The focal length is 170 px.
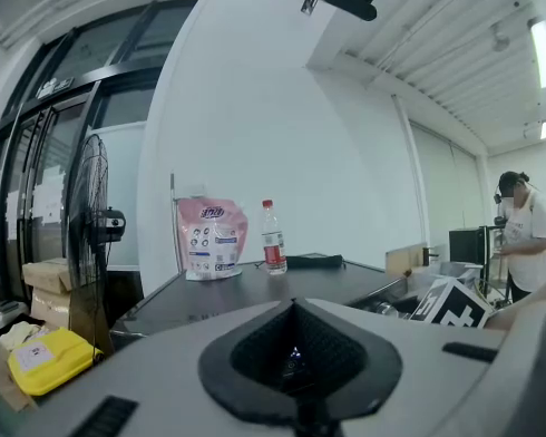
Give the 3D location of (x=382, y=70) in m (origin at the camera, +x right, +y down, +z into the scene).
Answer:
(1.118, -1.567, 1.181)

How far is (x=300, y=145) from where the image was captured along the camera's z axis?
42.42 inches

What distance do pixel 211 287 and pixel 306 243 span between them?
2.407 ft

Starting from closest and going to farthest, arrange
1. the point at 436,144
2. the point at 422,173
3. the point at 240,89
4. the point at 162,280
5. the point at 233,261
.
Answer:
the point at 233,261
the point at 162,280
the point at 240,89
the point at 422,173
the point at 436,144

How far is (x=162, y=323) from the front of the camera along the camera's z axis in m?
0.224

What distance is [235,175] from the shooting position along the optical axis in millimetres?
983

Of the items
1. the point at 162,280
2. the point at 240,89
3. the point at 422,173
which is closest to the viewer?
the point at 162,280

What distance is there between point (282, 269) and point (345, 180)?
36.54 inches

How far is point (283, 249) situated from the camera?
1.645 feet

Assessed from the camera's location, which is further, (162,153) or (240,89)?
(240,89)

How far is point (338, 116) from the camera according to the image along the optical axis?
3.836ft

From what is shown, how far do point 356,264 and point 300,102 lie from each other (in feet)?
3.980

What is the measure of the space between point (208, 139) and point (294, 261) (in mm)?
885

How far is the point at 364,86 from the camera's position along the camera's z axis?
4.270 feet

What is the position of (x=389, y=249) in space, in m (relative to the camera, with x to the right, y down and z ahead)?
(0.964, 0.264, 1.198)

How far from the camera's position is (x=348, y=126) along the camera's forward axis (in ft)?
3.881

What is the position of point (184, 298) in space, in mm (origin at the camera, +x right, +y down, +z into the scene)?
(-201, 178, 340)

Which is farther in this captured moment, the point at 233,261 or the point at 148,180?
the point at 148,180

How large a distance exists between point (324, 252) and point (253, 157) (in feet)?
2.513

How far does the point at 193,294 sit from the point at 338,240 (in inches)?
38.14

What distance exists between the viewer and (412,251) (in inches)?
48.25

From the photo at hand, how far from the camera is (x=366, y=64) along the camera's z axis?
1183mm
